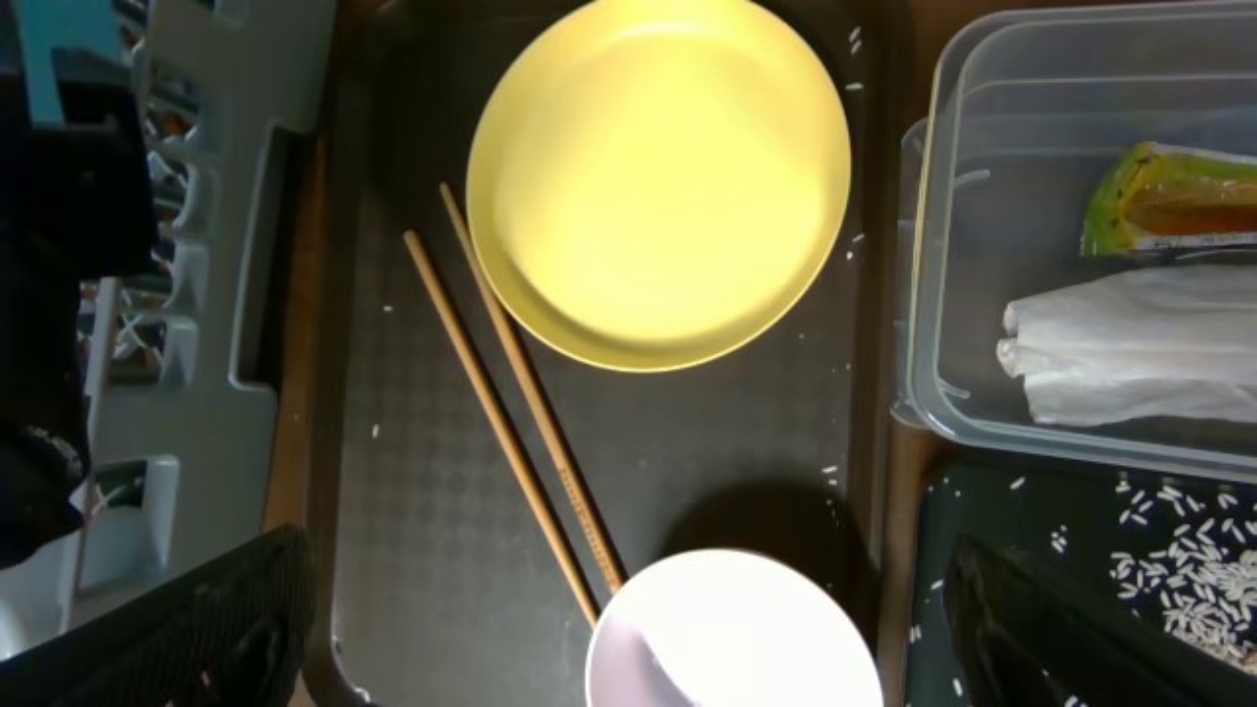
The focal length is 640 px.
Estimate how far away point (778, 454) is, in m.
0.30
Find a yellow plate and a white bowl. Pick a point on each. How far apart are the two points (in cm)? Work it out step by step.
Yellow plate: at (660, 167), depth ~ 31.8 cm
White bowl: at (721, 635), depth ~ 29.9 cm
Difference in the image plane ~ 22.7 cm
Depth difference = 31.8 - 29.9 = 1.9 cm
Distance = sqrt(difference in the image plane**2 + depth difference**2) = sqrt(22.7**2 + 1.9**2) = 22.8 cm
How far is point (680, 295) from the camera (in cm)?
31.2
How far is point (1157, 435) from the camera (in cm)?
25.5
